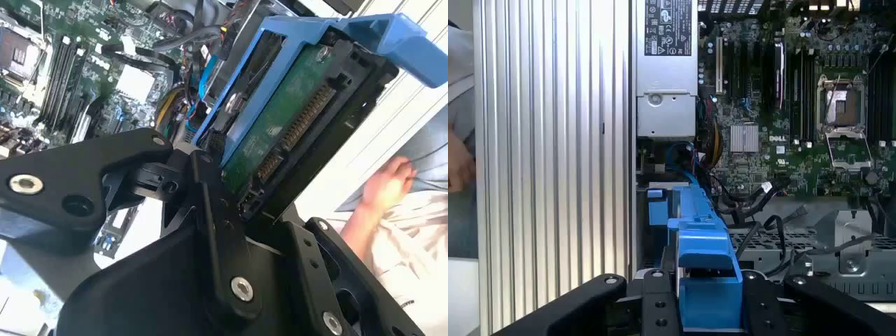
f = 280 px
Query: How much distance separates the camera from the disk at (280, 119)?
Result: Roughly 4.0 inches.
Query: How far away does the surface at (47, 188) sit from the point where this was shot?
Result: Looks like 2.5 inches.
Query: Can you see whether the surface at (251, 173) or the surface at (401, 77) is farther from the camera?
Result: The surface at (401, 77).
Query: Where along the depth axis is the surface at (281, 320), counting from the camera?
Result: That's 2.8 inches.
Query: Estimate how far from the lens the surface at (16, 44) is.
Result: Somewhere near 14.9 inches.
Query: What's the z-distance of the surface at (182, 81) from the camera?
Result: It's about 14.7 inches away.
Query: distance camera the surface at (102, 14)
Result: That's 14.2 inches.
